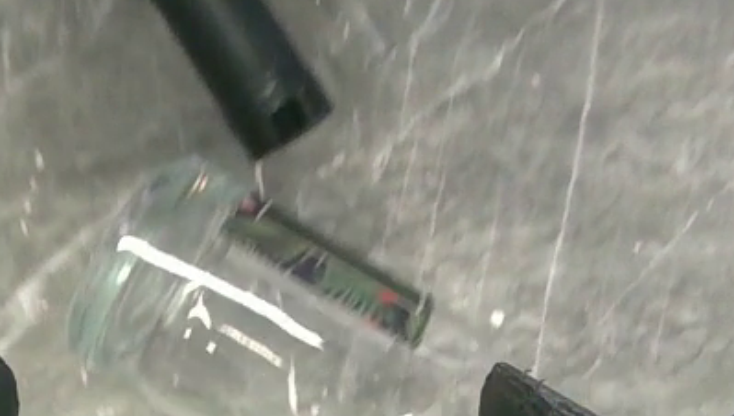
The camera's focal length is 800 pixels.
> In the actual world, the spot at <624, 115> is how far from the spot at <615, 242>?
approx 7.3 cm
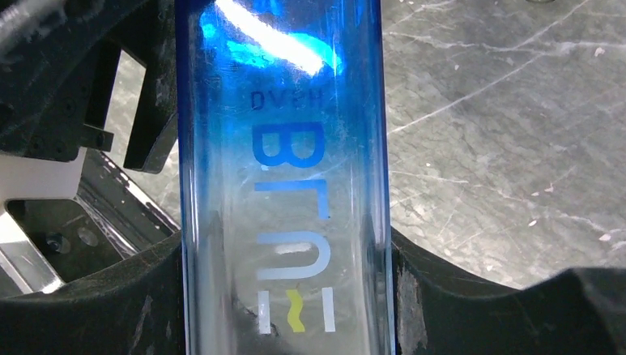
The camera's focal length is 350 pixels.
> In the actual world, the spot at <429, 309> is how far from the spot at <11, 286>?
approx 12.7 cm
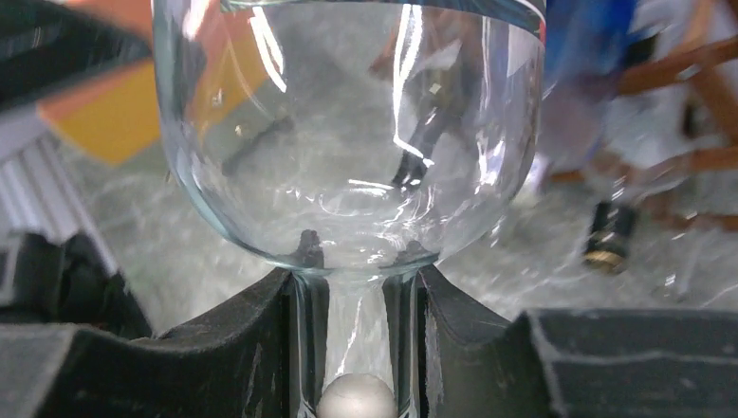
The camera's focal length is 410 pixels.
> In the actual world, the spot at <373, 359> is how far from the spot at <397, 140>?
approx 6.0 cm
